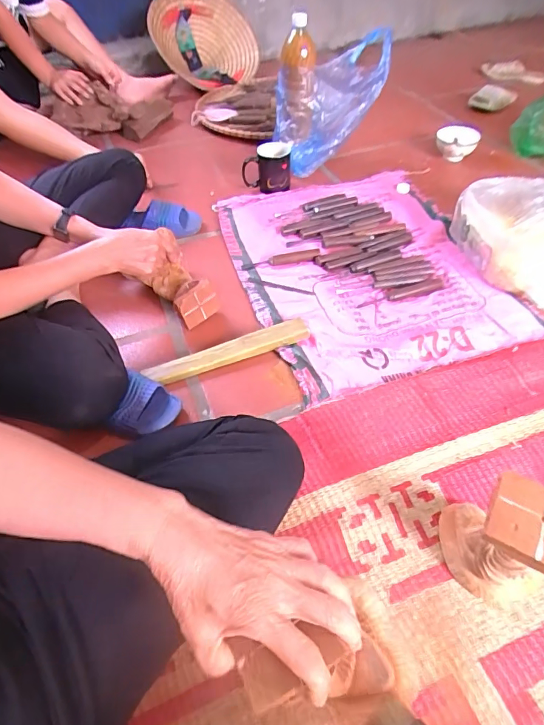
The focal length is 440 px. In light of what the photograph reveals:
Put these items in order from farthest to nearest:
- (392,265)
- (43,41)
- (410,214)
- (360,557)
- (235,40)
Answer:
(235,40), (43,41), (410,214), (392,265), (360,557)

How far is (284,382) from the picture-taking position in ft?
2.293

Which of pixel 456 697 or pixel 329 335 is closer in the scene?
pixel 456 697

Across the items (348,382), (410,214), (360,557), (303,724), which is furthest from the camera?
(410,214)

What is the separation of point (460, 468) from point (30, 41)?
4.301ft

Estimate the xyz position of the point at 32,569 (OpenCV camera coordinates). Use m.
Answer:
(-0.205, 0.178, 0.377)

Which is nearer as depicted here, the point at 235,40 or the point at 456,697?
the point at 456,697

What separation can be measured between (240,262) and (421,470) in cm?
52.8

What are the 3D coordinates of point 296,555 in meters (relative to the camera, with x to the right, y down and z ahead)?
(0.019, 0.149, 0.340)

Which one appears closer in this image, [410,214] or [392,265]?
[392,265]

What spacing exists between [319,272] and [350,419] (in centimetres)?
33.3

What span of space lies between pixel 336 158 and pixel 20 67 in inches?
32.79

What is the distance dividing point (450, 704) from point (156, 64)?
1.605 meters

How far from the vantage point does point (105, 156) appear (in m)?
0.864

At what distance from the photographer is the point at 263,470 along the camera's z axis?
0.477 metres

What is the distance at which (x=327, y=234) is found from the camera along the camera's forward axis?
0.926m

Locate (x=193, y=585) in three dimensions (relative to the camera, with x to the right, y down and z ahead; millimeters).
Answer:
(-54, 153, 302)

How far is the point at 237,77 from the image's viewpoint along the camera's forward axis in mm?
1551

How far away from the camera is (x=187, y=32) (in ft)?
4.254

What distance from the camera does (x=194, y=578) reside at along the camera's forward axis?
30.3 cm

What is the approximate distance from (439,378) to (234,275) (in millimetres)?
426

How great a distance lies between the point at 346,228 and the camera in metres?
0.935

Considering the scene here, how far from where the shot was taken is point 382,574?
511 millimetres
